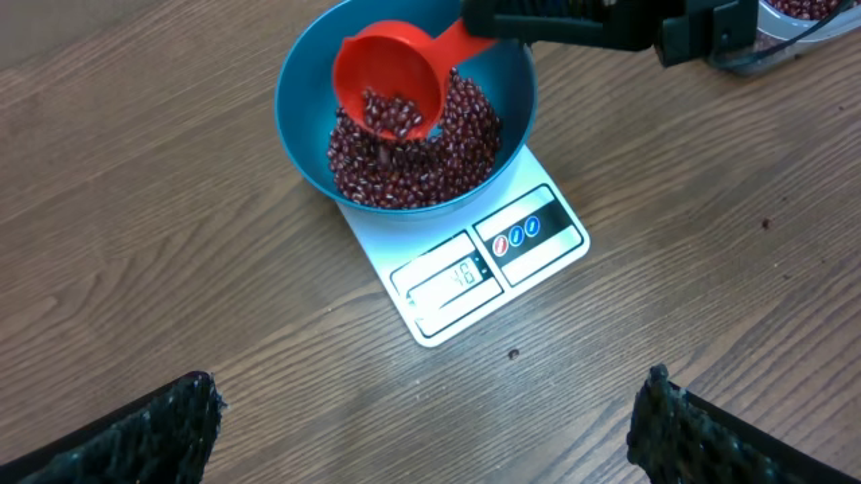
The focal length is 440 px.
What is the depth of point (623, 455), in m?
0.30
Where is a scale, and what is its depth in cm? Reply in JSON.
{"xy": [386, 252], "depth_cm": 33.0}
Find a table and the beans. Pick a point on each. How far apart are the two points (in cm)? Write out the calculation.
Table: at (160, 269), depth ~ 35.9 cm
Beans: at (451, 160), depth ~ 31.5 cm
Offset in the image plane ~ 25.2 cm
Depth offset = 35.9 - 31.5 = 4.4 cm
Straight-line distance = sqrt(offset in the image plane**2 + depth offset**2) = sqrt(25.2**2 + 4.4**2) = 25.6 cm
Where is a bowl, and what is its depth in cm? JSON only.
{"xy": [303, 82], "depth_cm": 30.1}
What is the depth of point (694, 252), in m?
0.34
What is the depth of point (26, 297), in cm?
35.9
